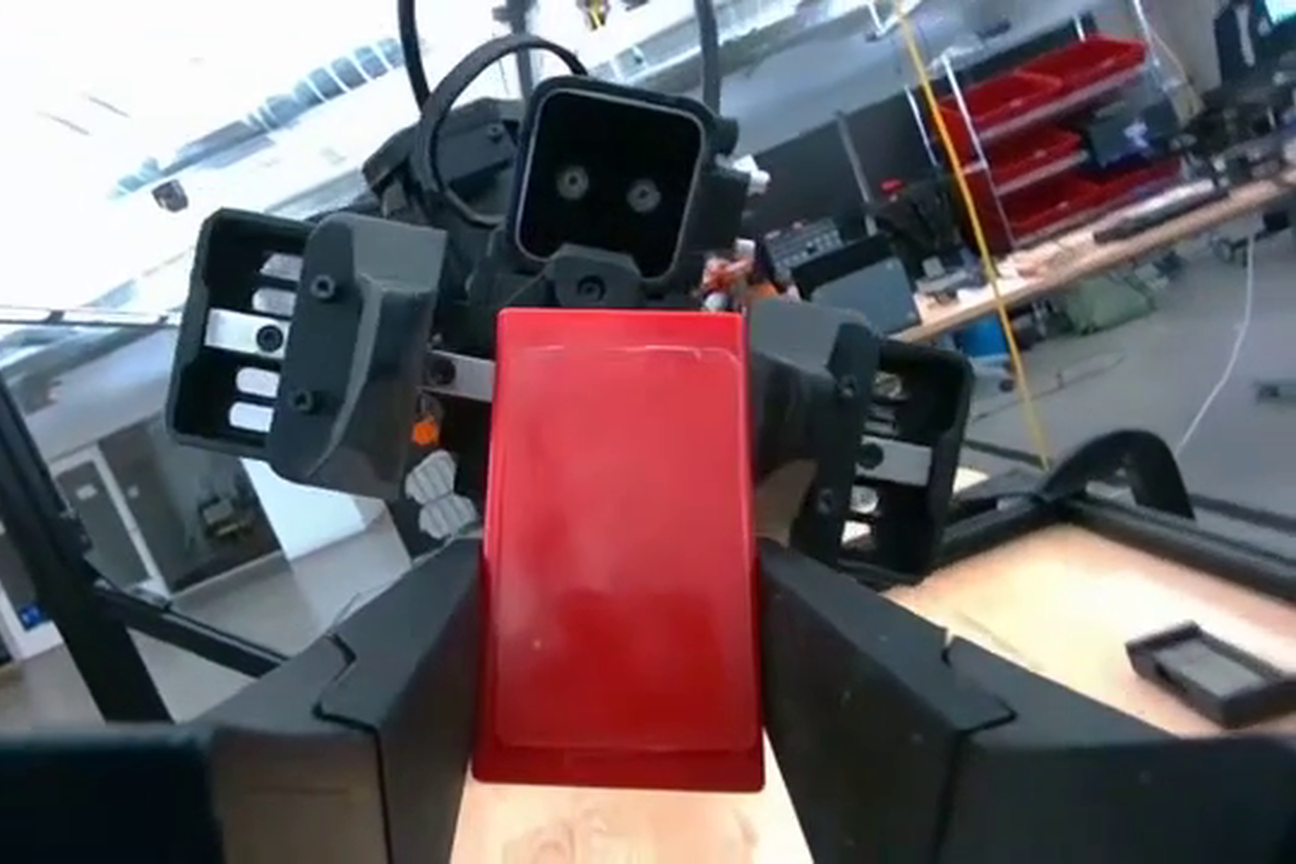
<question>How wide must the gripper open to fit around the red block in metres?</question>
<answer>Approximately 0.034 metres.</answer>
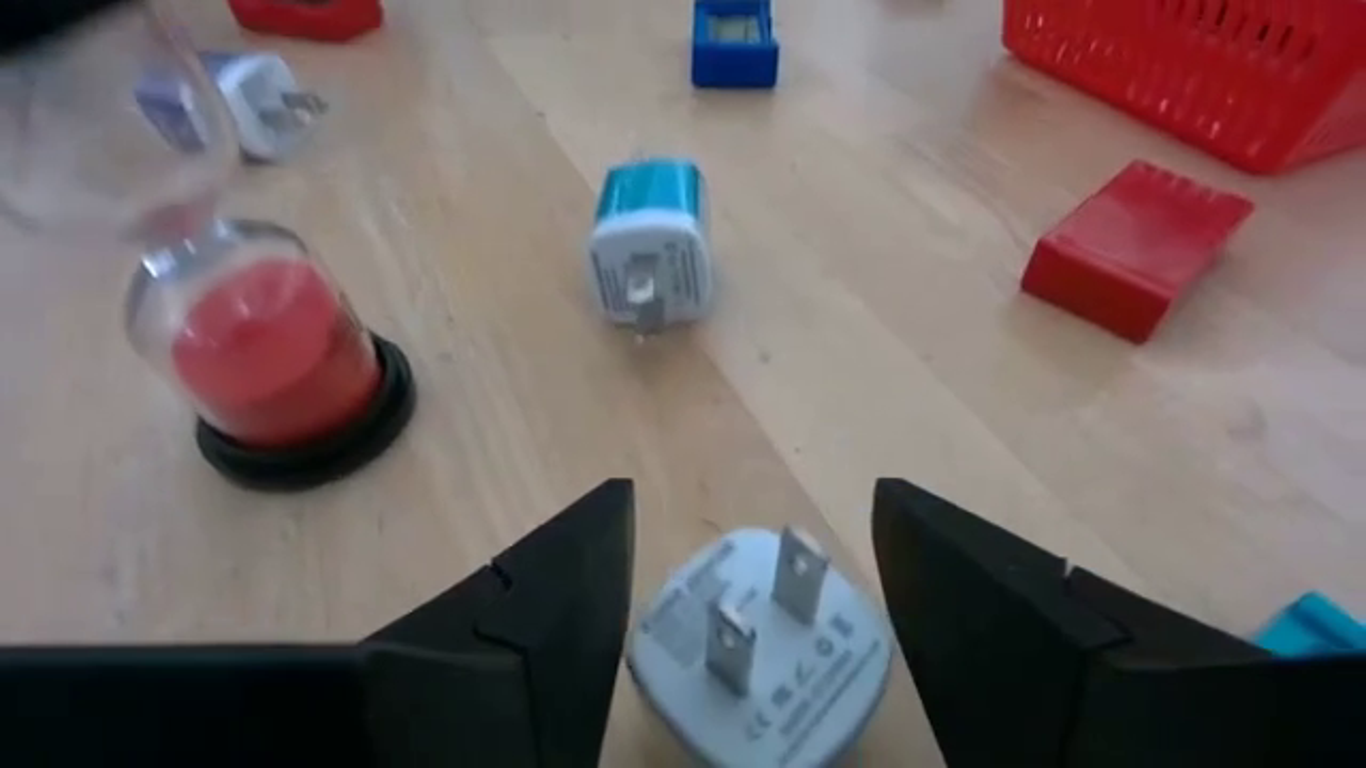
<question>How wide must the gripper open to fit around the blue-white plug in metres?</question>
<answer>Approximately 0.029 metres.</answer>
